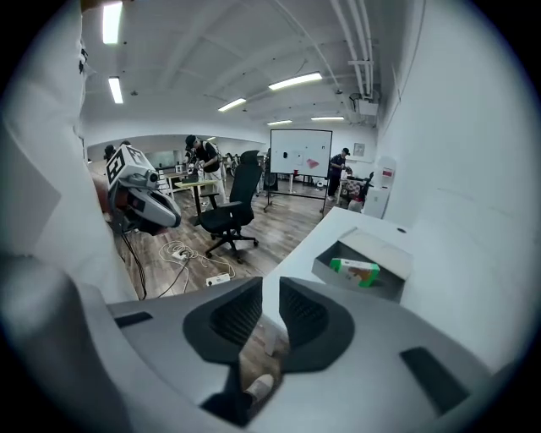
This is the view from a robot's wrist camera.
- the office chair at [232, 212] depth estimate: 1.17 m
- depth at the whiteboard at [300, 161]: 2.36 m
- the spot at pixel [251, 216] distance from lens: 1.42 m
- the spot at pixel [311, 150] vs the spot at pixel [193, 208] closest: the spot at pixel [311, 150]
